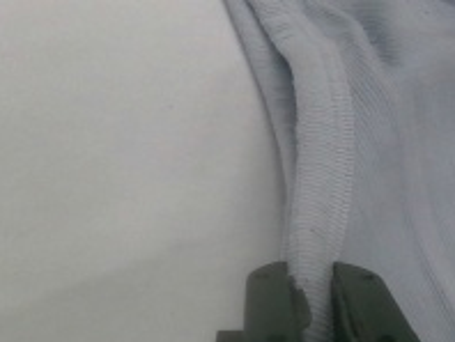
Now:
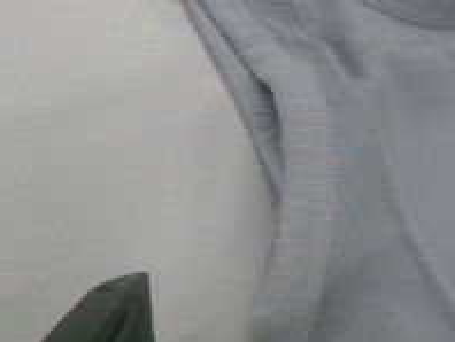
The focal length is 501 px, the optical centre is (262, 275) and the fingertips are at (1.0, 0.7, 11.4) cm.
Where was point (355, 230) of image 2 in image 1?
[368, 236]
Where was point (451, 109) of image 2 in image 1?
out of view
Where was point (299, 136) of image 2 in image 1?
[318, 125]
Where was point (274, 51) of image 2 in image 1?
[300, 21]
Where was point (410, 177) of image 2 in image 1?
[434, 186]
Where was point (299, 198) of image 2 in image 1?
[314, 191]
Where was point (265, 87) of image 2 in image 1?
[285, 63]
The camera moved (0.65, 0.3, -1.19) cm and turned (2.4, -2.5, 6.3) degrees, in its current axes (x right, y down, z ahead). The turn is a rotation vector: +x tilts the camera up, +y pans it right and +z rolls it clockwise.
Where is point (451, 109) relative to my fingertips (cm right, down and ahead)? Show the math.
Same point in image 1: out of view, so can't triangulate
Estimated depth ≈ 17.6 cm
Right of the camera = (x − centre x) × depth ÷ focal length = (451 − 262) × 17.6 ÷ 501 = 6.6 cm
Down from the camera = (y − centre y) × depth ÷ focal length = (109 − 275) × 17.6 ÷ 501 = -5.8 cm
Offset = (right, down, depth) − fingertips = (6.6, -5.8, 17.6) − (1.0, 0.7, 11.4) = (5.6, -6.5, 6.2) cm
Between the fingers? no
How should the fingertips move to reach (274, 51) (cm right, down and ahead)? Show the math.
Same point in image 1: (300, 21)
Lens distortion: small
Without the rotation = (300, 21) rotated by (-2.4, 2.5, -6.3) degrees = (294, 42)
Parallax in x = 294 − 274 = 20 px
Pixels from centre = 294 − 262 = 32 px
Depth = (focal length × move right − pixels from centre × move ahead) ÷ parallax = (501 × 0.65 − 32 × (-1.19)) ÷ 20 = (325.65 − (-38.08)) ÷ 20 = 363.73 ÷ 20 = 18.2 cm
Right of the camera = (x − centre x) × depth ÷ focal length = (274 − 262) × 18.2 ÷ 501 = 0.4 cm
Down from the camera = (y − centre y) × depth ÷ focal length = (51 − 275) × 18.2 ÷ 501 = -8.1 cm
Offset = (right, down, depth) − fingertips = (0.4, -8.1, 18.2) − (1.0, 0.7, 11.4) = (-0.6, -8.8, 6.8) cm
Between the fingers? no
